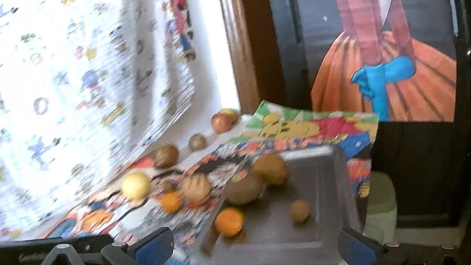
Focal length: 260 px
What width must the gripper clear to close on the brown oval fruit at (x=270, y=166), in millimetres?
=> 60 millimetres
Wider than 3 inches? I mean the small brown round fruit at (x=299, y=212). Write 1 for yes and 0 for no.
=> 0
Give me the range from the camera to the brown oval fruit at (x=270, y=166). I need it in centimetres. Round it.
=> 40 centimetres
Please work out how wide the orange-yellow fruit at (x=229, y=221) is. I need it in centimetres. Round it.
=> 4 centimetres
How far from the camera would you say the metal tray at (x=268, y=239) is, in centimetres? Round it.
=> 31 centimetres
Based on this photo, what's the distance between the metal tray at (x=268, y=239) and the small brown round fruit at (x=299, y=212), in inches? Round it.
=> 2 inches
